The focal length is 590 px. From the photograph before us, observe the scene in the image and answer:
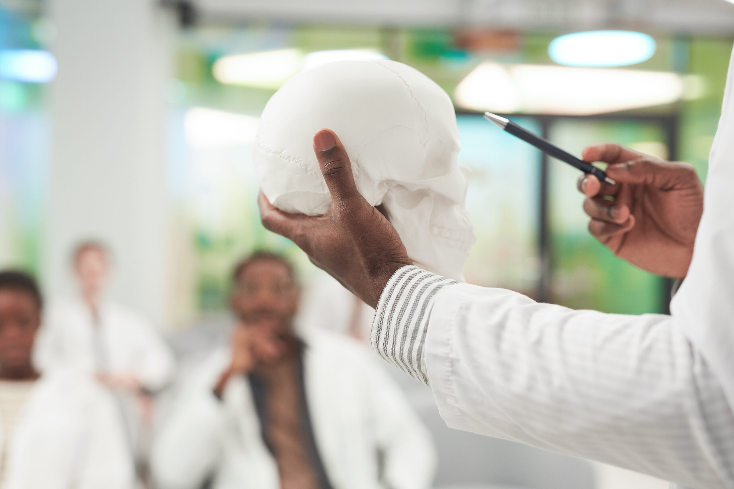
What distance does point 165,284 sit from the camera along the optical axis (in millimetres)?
4633

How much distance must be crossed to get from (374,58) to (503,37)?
4166 millimetres

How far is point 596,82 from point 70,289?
4493mm

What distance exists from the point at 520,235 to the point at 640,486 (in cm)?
238

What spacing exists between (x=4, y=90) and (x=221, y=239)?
6.27ft

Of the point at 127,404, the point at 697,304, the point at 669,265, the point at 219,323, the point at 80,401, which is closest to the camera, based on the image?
the point at 697,304

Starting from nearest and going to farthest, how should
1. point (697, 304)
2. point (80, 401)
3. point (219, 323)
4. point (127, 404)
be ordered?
1. point (697, 304)
2. point (80, 401)
3. point (127, 404)
4. point (219, 323)

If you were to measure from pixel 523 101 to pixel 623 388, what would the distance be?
480 centimetres

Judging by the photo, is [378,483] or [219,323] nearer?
[378,483]

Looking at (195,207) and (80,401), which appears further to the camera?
(195,207)

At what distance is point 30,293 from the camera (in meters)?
2.23

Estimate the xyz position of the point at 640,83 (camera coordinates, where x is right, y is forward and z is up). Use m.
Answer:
(2.35, 5.09, 1.38)

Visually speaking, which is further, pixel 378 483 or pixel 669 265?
pixel 378 483

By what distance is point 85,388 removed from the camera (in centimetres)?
208

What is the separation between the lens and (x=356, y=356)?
7.93 ft

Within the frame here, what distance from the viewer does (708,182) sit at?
53cm

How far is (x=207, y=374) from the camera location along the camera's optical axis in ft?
7.61

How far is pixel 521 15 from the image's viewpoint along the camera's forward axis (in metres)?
4.70

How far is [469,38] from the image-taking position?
15.5 feet

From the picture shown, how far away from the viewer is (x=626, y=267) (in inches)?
206

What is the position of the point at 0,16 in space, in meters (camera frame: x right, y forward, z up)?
(-2.69, 4.35, 1.68)

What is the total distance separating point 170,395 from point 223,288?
2050mm

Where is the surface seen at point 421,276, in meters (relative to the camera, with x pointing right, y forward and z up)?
(0.06, 0.64, -0.03)
